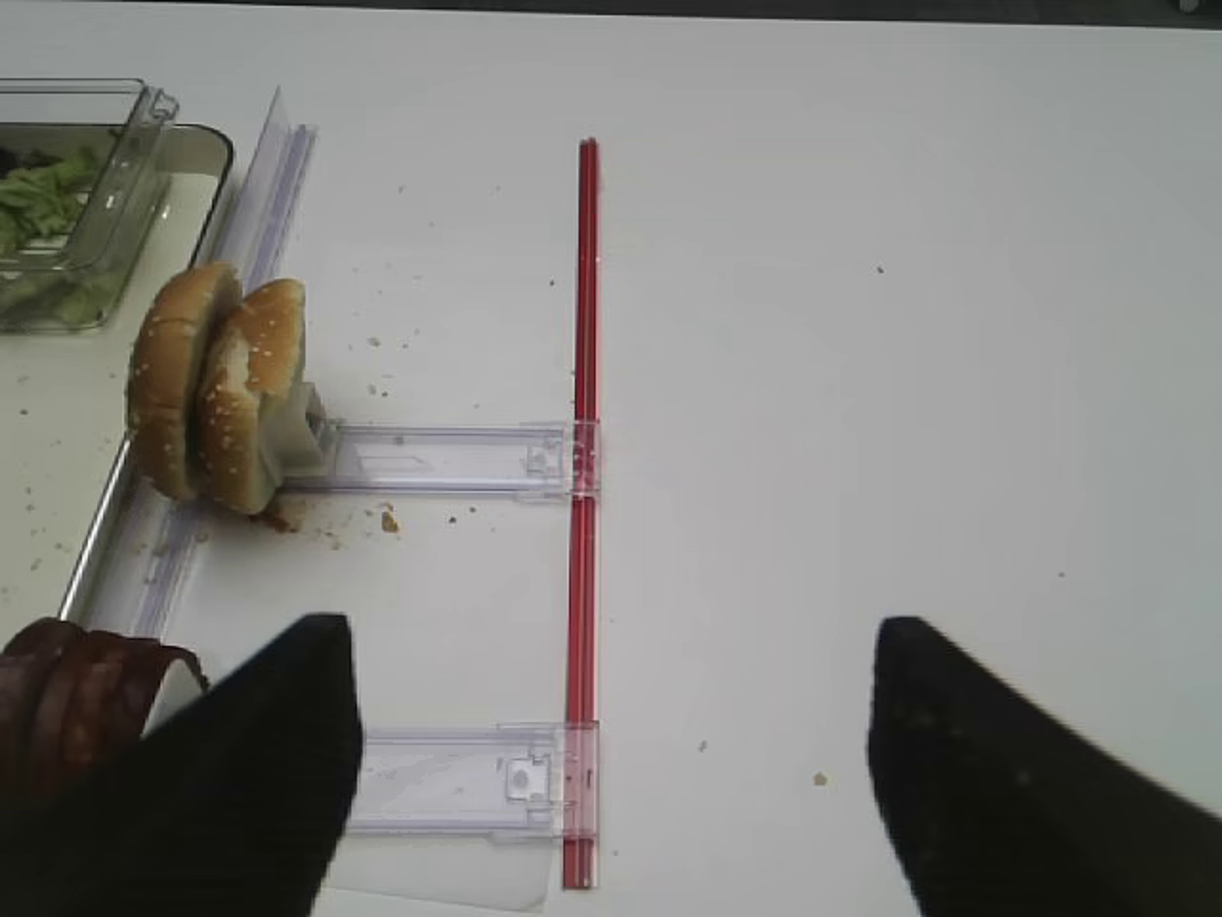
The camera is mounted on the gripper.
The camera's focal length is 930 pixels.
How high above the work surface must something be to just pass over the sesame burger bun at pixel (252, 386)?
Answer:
8.4cm
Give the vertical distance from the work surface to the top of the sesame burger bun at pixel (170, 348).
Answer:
9.8cm
